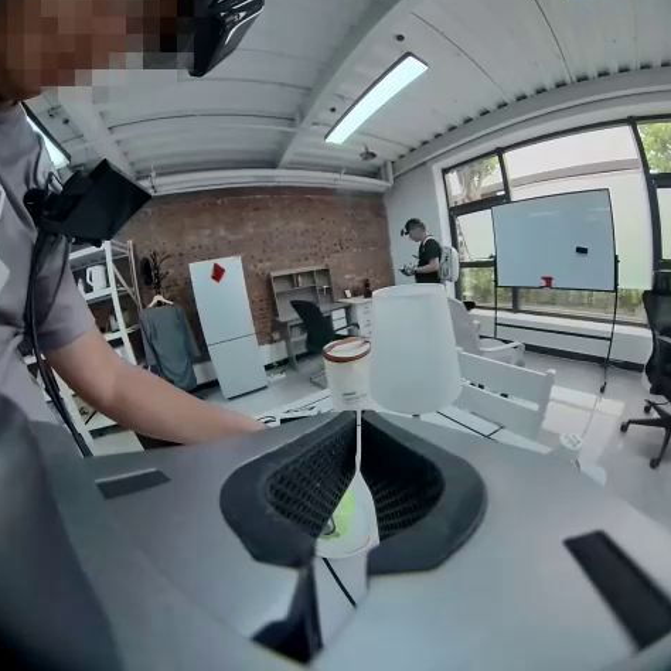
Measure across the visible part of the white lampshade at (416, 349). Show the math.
Physical span ≈ 12.4 cm
Edges: (371, 349), (456, 349)
Span in pixels = 456 - 371 = 85 px
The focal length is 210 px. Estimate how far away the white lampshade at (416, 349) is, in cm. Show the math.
Distance from the camera = focal length * physical span / span in pixels = 210 * 12.4 / 85 = 30.6 cm
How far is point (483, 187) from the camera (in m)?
2.503
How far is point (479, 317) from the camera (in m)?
2.743
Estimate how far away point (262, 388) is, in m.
2.336
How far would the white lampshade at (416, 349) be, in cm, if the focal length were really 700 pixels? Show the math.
Distance from the camera = focal length * physical span / span in pixels = 700 * 12.4 / 85 = 102.1 cm
